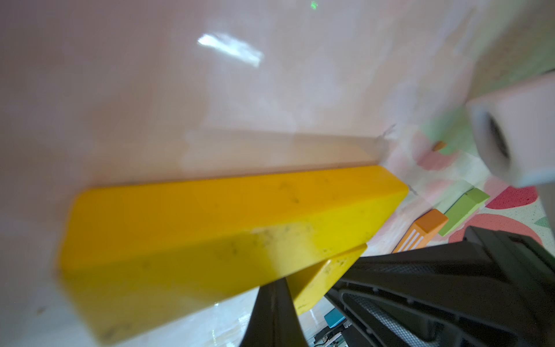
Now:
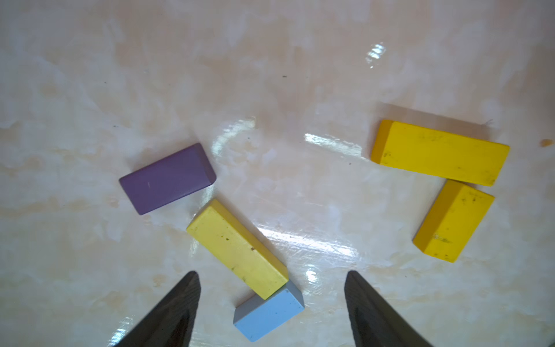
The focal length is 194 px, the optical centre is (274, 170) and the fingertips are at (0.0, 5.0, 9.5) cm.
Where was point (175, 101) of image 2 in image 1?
out of view
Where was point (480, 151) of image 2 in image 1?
[365, 215]
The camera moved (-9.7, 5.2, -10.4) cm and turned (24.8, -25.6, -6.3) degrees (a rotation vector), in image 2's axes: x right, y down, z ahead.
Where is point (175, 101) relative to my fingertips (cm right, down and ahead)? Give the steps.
In image 1: out of view, so can't triangulate
Depth ≈ 13.8 cm
Right of the camera ≈ -7.0 cm
Down from the camera ≈ -4.6 cm
Offset = (right, down, depth) - fingertips = (-7.0, -4.6, 13.8) - (0.0, 5.0, 9.5) = (-7.0, -9.6, 4.3) cm
Between the fingers? no
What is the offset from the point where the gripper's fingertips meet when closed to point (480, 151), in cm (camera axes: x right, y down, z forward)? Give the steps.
In image 1: (365, 215)
Lens distortion: small
Corrected for the turn = (365, 215) rotated by (-24.8, 25.6, 6.3) degrees = (563, 411)
Disparity in y = 411 - 151 = 260 px
Pixels from centre = 411 - 170 = 241 px
Depth = (focal length · move down - pixels from centre · move ahead) / disparity = (194 · 5.2 - 241 · (-10.4)) / 260 = (1008.8 - (-2506.4)) / 260 = 3515.2 / 260 = 13.5 cm
Right of the camera = (x - centre x) · depth / focal length = (480 - 274) · 13.5 / 194 = 14.3 cm
Down from the camera = (y - centre y) · depth / focal length = (151 - 170) · 13.5 / 194 = -1.3 cm
Offset = (right, down, depth) - fingertips = (14.3, -1.3, 13.5) - (0.0, 5.0, 9.5) = (14.3, -6.3, 4.0) cm
Between the fingers? no
